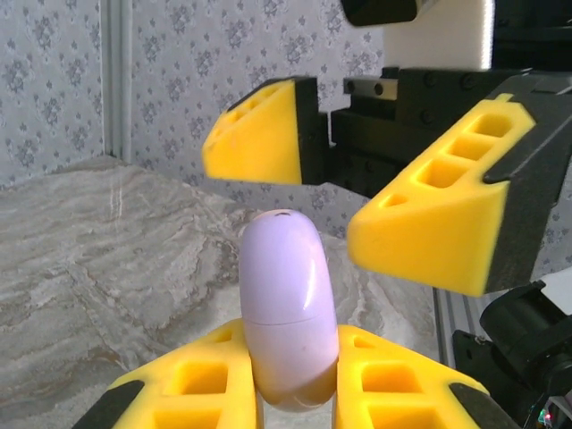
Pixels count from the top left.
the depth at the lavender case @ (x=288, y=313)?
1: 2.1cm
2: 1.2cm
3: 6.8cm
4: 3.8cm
3: 6.8cm
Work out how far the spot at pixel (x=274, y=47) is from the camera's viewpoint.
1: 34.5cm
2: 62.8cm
2: 62.8cm
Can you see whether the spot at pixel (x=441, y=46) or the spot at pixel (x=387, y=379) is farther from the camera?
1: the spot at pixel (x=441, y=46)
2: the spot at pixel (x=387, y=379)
1: the spot at pixel (x=441, y=46)
